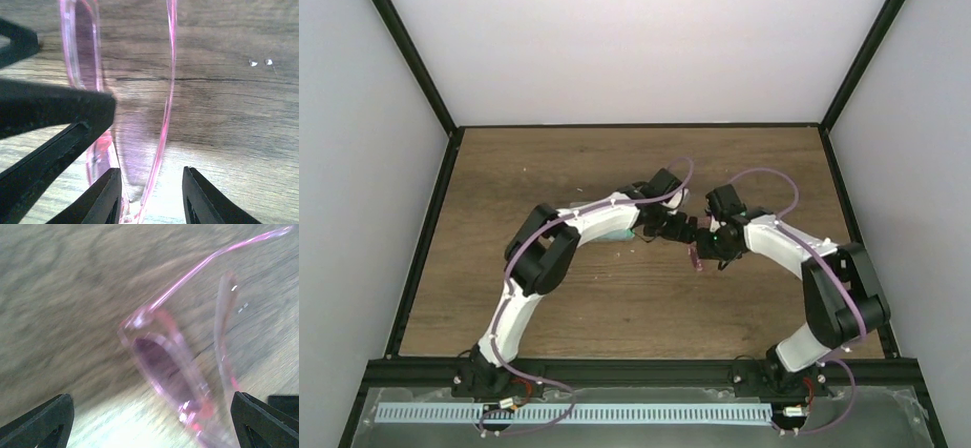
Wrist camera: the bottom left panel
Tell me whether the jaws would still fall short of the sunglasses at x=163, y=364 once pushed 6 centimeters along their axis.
No
